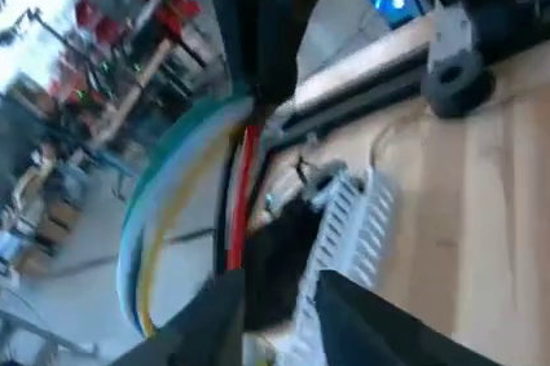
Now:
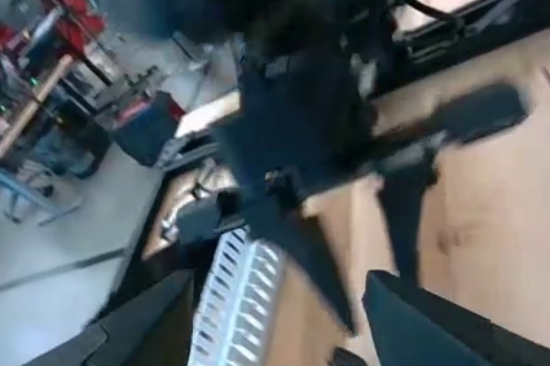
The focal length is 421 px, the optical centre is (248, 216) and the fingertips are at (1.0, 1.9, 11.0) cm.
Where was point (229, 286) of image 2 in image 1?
[333, 256]
